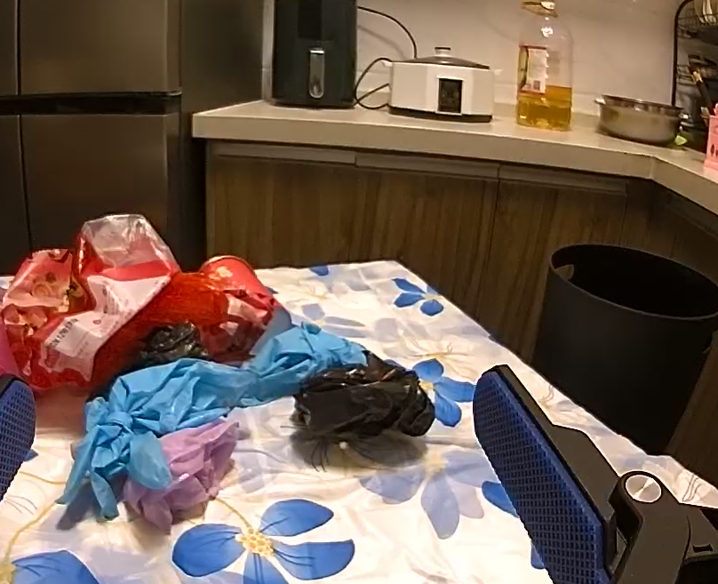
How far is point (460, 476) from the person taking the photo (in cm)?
36.4

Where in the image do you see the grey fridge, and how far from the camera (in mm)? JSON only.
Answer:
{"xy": [75, 10], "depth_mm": 845}

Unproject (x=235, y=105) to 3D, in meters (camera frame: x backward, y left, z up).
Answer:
(-1.244, 0.296, 0.456)

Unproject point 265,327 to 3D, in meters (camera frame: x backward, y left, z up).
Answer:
(-0.425, 0.073, -0.028)

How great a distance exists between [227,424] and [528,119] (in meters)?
1.247

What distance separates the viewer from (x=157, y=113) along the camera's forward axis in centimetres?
92.9

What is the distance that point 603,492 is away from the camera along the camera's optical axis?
80 millimetres

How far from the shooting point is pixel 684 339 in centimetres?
46.2

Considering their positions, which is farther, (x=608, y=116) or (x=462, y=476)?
(x=608, y=116)

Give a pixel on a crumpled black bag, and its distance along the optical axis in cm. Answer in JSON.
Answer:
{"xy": [364, 401], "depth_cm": 34.3}

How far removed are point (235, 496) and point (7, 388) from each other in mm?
254

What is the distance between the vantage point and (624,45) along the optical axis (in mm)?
1406

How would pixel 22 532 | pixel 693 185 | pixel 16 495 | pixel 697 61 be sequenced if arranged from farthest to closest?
pixel 697 61, pixel 693 185, pixel 16 495, pixel 22 532

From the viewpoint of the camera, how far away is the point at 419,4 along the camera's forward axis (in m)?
1.416

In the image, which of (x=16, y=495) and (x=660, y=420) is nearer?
(x=16, y=495)

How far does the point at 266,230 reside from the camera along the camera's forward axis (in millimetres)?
1139

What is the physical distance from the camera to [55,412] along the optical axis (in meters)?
0.352

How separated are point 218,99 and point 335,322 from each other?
0.819 metres

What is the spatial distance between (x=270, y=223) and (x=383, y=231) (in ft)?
0.785

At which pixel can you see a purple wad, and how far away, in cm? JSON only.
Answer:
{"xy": [187, 468], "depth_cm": 28.4}
